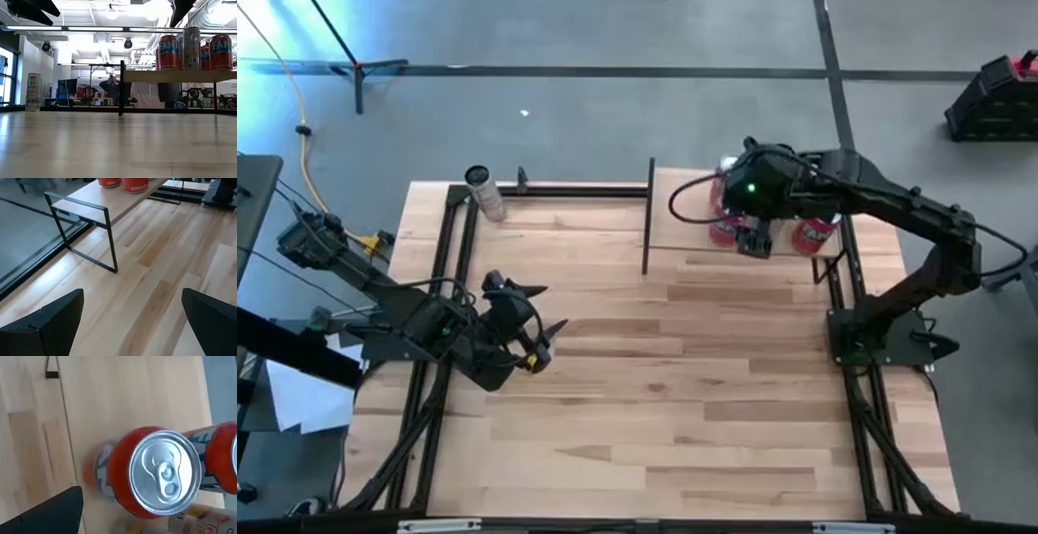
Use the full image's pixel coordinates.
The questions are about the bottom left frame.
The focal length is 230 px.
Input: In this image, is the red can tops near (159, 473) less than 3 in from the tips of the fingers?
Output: yes
